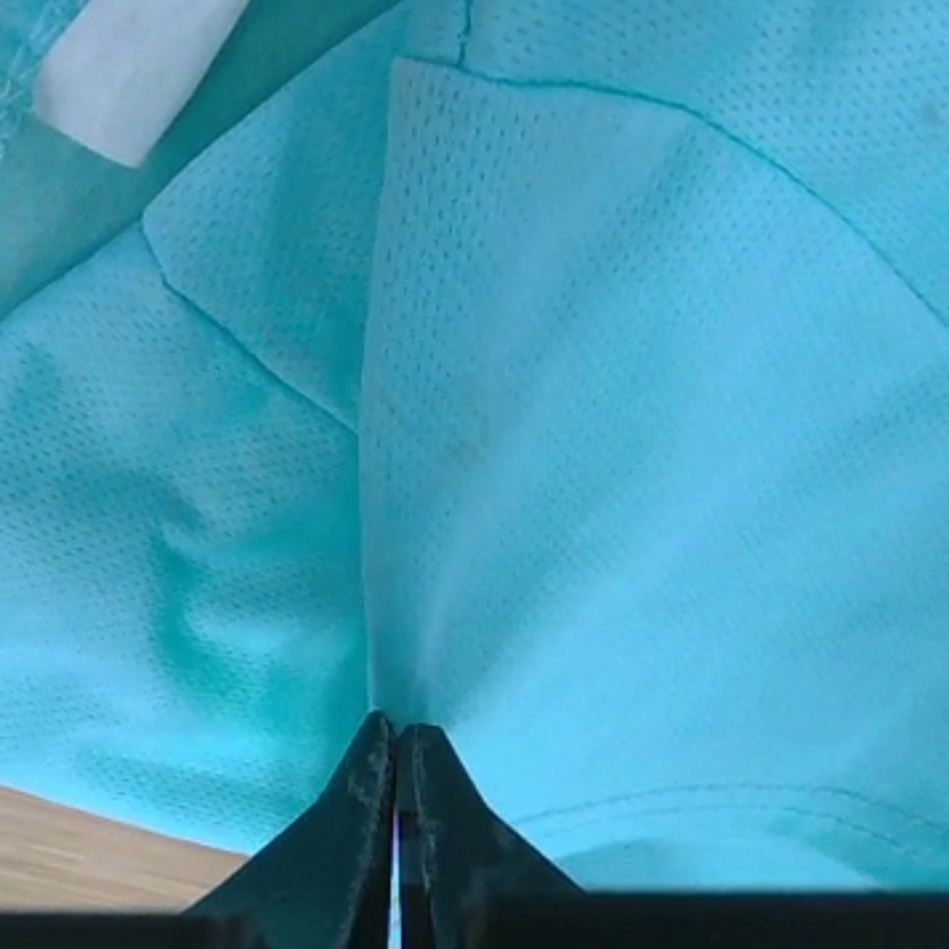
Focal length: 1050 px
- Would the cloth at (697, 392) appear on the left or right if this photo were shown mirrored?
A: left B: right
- A: left
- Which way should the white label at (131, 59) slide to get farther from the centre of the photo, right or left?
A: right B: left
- B: left
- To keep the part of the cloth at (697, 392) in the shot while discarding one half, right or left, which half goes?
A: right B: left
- B: left
